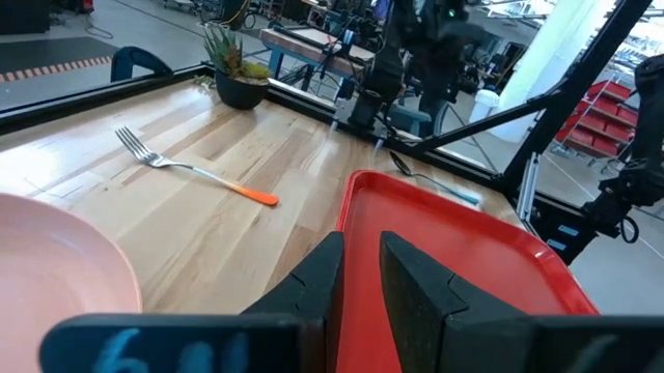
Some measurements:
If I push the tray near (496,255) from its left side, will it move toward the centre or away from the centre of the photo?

away from the centre

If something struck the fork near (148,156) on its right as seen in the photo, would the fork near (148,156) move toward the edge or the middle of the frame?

the edge

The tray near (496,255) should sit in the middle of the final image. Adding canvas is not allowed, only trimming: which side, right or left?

left

